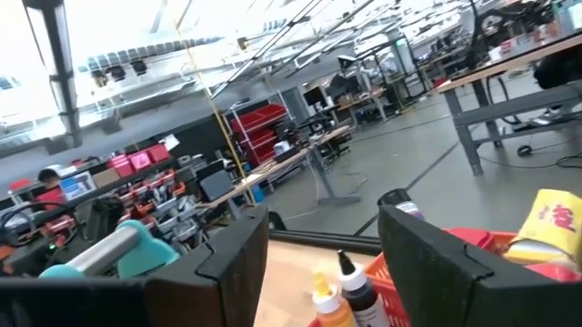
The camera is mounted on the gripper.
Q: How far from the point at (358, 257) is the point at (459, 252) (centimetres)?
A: Roughly 48 centimetres in a straight line.
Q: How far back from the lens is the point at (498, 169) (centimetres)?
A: 240 centimetres.
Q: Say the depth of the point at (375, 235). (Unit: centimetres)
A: I'd estimate 230 centimetres.
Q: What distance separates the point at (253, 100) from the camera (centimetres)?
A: It's about 532 centimetres away.
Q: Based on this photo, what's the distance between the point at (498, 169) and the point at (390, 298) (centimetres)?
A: Straight line: 262 centimetres.
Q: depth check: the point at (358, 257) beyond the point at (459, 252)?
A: Yes
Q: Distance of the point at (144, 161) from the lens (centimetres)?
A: It's about 220 centimetres away.
